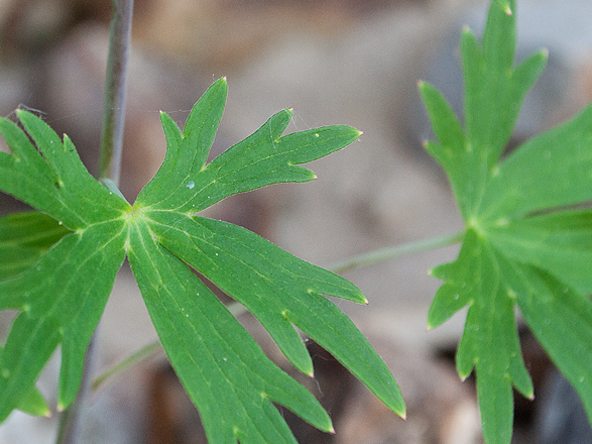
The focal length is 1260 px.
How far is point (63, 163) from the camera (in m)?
0.17
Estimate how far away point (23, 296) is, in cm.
17.1
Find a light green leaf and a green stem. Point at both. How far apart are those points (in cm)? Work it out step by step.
Light green leaf: at (174, 290), depth ≈ 17.4 cm
Green stem: at (335, 267), depth ≈ 19.3 cm
Difference across the image ≈ 2.5 cm
Depth difference = 19.3 - 17.4 = 1.9 cm
Total distance = √(difference across the image² + depth difference²) = √(2.5² + 1.9²) = 3.1 cm
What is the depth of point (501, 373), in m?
0.19
